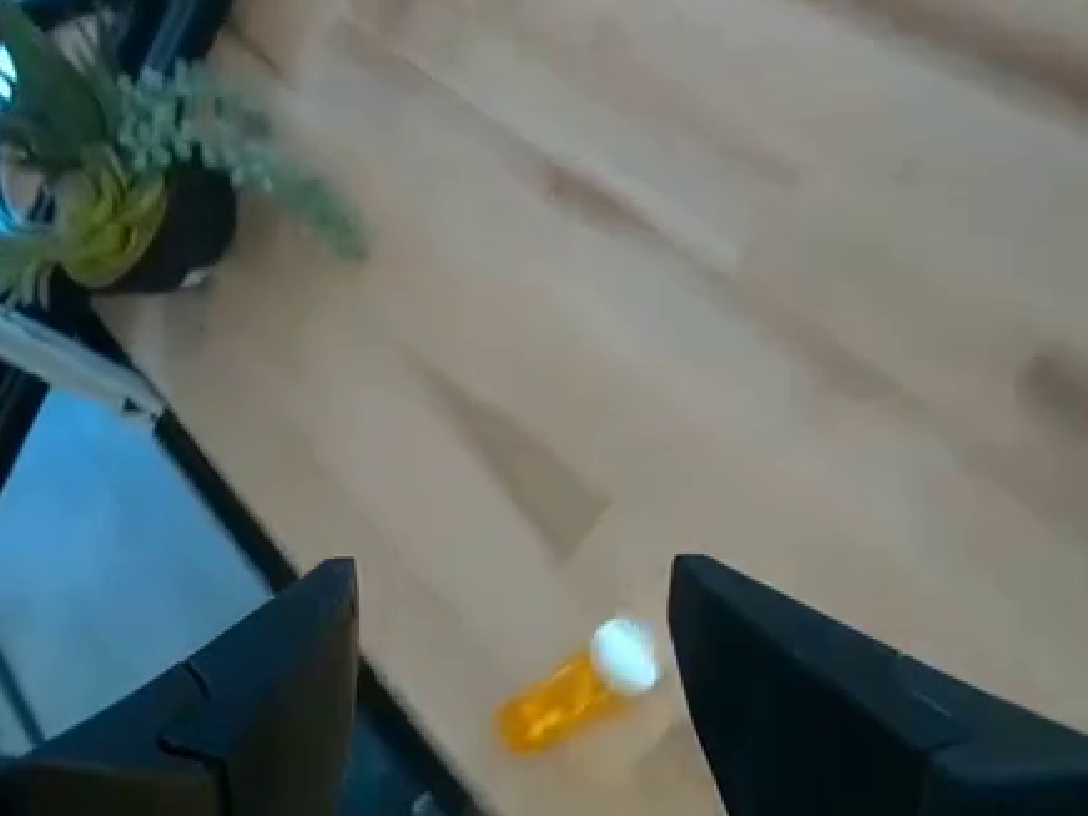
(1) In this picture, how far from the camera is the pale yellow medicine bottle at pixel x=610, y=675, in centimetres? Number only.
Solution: 28.4
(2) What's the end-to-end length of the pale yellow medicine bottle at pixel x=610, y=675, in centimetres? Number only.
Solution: 6.8
